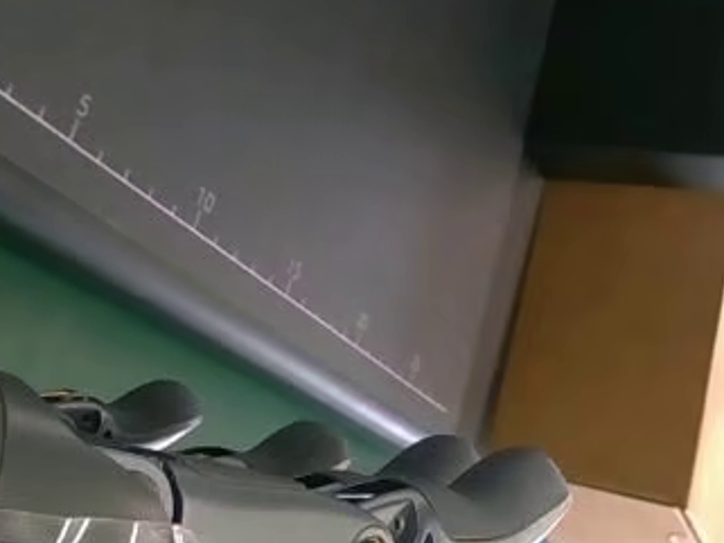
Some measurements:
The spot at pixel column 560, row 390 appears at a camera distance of 48.2 cm.
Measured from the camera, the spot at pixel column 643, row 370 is 47.6 cm away.
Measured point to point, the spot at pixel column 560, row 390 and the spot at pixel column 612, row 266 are 6.6 cm apart.
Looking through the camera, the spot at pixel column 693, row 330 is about 47.7 cm away.
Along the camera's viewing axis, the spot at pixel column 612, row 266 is 48.6 cm out.
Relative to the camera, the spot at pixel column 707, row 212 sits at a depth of 48.6 cm.
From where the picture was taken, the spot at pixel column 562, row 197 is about 49.5 cm away.
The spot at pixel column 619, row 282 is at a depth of 48.4 cm.
